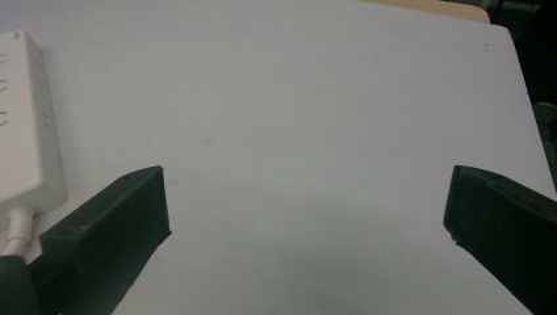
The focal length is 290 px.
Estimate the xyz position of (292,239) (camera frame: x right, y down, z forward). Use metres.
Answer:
(0.009, 0.050, 0.172)

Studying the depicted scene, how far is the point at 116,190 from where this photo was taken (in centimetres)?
7.3

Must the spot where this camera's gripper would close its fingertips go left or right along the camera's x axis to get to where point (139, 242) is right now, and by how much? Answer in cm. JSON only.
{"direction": "left", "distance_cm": 4.6}

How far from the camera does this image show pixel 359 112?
0.790 feet

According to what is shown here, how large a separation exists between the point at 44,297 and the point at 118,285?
0.017m

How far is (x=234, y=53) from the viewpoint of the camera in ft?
0.984

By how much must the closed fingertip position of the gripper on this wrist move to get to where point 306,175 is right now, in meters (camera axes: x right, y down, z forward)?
(0.011, 0.006, 0.089)

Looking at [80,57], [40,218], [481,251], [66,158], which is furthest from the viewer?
[80,57]

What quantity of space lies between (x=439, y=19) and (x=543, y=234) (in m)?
0.358

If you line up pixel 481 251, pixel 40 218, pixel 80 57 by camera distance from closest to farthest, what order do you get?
pixel 481 251
pixel 40 218
pixel 80 57

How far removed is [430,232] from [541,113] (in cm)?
137.2

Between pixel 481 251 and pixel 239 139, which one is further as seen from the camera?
pixel 239 139

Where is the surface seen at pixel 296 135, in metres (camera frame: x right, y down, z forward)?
(0.014, -0.017, 0.225)

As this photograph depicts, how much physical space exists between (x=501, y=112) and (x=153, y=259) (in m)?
0.288

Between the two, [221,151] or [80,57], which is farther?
[80,57]

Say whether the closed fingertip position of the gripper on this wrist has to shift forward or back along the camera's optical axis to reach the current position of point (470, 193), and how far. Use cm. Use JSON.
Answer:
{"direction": "back", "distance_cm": 3.3}

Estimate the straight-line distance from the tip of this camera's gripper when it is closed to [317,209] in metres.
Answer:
0.079

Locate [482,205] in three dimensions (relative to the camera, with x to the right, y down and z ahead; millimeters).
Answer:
(55, 13, 76)

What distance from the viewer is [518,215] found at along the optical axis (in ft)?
0.221

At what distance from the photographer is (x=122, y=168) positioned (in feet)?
0.681

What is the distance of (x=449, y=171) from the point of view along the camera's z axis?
0.661ft

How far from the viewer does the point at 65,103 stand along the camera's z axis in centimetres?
25.5

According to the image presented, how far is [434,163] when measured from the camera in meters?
0.206

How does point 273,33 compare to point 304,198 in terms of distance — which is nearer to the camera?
point 304,198

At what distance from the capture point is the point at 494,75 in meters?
0.270

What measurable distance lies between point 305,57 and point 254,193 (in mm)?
168

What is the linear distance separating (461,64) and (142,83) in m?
0.312
